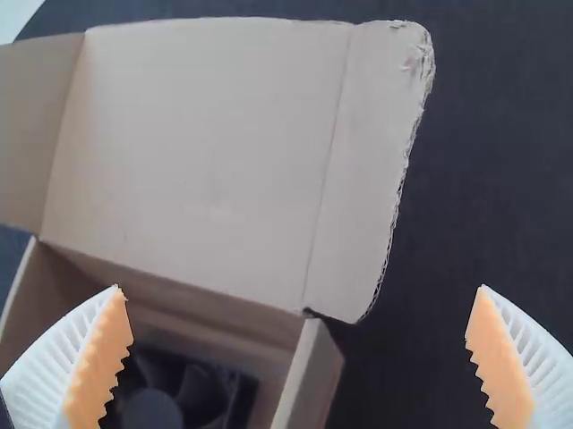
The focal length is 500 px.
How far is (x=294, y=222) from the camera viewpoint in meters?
0.201

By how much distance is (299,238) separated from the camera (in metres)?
0.199

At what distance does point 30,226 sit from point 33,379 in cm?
18.0

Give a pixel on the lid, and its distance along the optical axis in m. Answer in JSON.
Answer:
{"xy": [206, 152], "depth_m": 0.217}

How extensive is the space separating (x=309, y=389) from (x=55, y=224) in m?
0.160

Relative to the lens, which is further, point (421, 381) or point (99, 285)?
point (99, 285)

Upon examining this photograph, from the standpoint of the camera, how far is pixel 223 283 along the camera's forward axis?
0.207 meters

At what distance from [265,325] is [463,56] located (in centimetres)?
26.6

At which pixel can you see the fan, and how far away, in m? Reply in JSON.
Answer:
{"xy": [179, 393], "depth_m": 0.258}

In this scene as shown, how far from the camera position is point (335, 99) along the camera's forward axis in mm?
200

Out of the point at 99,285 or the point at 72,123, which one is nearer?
the point at 72,123

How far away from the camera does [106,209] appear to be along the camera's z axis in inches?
9.14

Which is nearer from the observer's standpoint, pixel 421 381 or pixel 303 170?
pixel 303 170

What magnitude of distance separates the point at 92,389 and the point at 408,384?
0.199 metres

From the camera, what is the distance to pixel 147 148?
22.7 cm

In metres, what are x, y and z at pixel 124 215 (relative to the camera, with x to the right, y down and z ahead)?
(-0.082, -0.005, 0.228)

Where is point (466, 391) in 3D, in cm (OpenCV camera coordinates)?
(9.6, 9.3, 24.5)

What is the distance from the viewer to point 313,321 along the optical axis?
19.5cm

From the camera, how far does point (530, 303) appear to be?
0.259 meters
